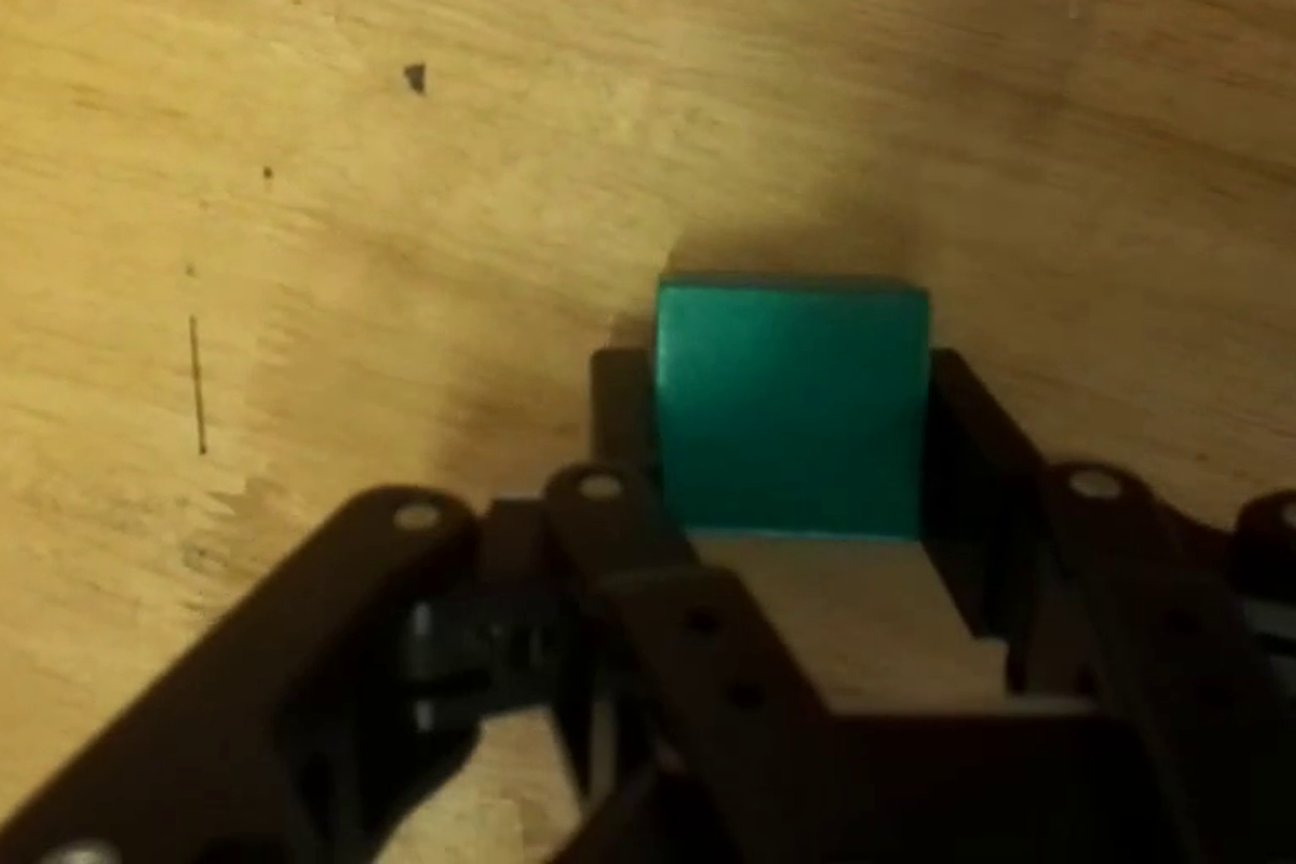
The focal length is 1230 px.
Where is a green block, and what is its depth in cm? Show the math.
Location: (794, 363)
Edges: (654, 402), (923, 412)
Apparent size = √((923 − 654)² + (412 − 402)²) = 269 px
True size ≈ 3.3 cm
Depth = focal length × true size / apparent size = 1230 × 3.3 / 269 = 15.1 cm
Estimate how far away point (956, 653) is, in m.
0.186
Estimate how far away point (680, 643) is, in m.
0.093
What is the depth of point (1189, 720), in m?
0.085
